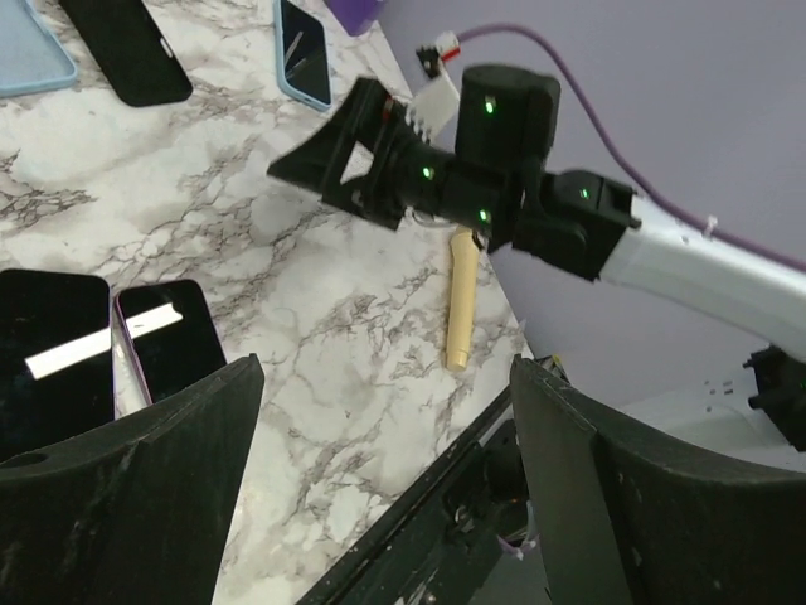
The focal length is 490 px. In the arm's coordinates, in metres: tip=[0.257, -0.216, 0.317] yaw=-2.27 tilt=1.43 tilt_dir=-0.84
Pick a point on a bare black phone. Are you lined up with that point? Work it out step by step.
Bare black phone: pixel (57, 381)
Going straight down, the gripper lands at: (91, 484)
Offset right in the picture ≈ -0.042 m
Offset up in the picture ≈ 0.062 m
Picture right, in the arm's axes = (cos(yaw), sin(yaw)) = (cos(-2.27), sin(-2.27)) = (-0.644, -0.765)
Picture up, in the arm's axes = (-sin(yaw), cos(yaw)) = (0.765, -0.644)
Move = offset right × picture right + offset up × picture up = -0.042 × (-0.644, -0.765) + 0.062 × (0.765, -0.644) = (0.074, -0.008) m
Goal = tip + move = (0.257, -0.216) + (0.074, -0.008) = (0.331, -0.224) m
Length of the move = √(0.074² + (-0.008)²) = 0.074 m
Lined up (within 0.02 m)? 0.074 ≥ 0.02, so no
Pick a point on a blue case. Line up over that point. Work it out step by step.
Blue case: pixel (34, 63)
Going straight down, the gripper lands at: (91, 484)
Offset right in the picture ≈ -0.131 m
Offset up in the picture ≈ 0.308 m
Picture right, in the arm's axes = (cos(yaw), sin(yaw)) = (cos(-2.27), sin(-2.27)) = (-0.644, -0.765)
Picture up, in the arm's axes = (-sin(yaw), cos(yaw)) = (0.765, -0.644)
Move = offset right × picture right + offset up × picture up = -0.131 × (-0.644, -0.765) + 0.308 × (0.765, -0.644) = (0.320, -0.098) m
Goal = tip + move = (0.257, -0.216) + (0.320, -0.098) = (0.577, -0.314) m
Length of the move = √(0.320² + (-0.098)²) = 0.335 m
Lined up already (within 0.02 m)? 0.335 ≥ 0.02, so no
